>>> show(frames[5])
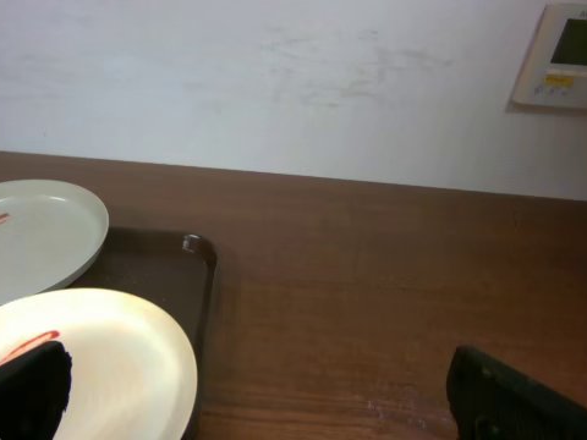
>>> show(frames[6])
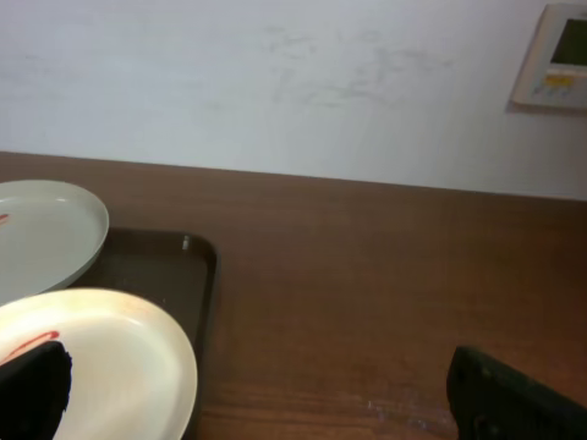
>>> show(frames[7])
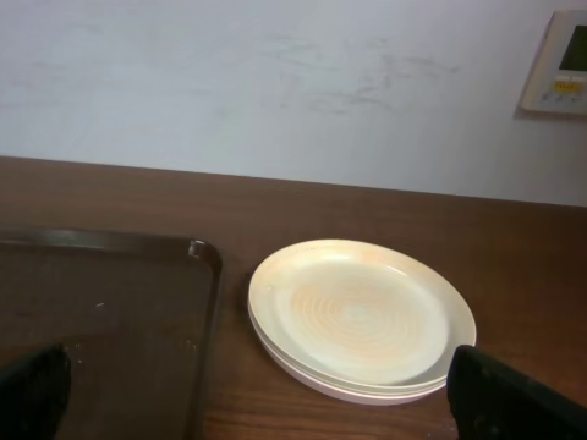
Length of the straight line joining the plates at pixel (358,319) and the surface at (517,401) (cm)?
28.3 centimeters
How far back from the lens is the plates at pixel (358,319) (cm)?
35.2 centimeters
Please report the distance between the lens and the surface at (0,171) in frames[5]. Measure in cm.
51.8 centimeters
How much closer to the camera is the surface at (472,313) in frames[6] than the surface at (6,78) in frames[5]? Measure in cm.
13.9 centimeters
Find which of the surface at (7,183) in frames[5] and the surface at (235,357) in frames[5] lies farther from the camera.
The surface at (7,183) in frames[5]
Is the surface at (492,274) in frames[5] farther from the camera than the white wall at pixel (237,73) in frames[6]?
No
